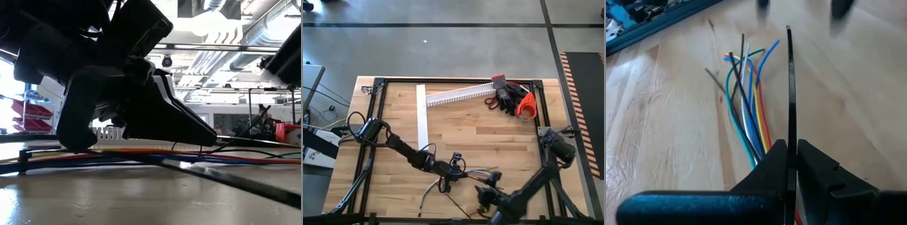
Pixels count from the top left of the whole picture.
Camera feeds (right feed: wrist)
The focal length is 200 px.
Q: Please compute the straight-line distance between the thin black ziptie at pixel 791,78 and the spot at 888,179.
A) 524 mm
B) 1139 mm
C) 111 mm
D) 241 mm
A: C)
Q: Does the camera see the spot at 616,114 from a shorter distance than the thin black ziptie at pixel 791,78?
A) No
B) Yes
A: A)
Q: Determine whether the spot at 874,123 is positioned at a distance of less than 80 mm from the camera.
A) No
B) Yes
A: A)
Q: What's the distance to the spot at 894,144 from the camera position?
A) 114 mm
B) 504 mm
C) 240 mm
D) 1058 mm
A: A)
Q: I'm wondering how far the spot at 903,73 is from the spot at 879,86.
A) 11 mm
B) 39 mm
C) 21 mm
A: C)
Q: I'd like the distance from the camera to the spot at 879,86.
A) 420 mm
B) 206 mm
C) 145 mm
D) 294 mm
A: C)
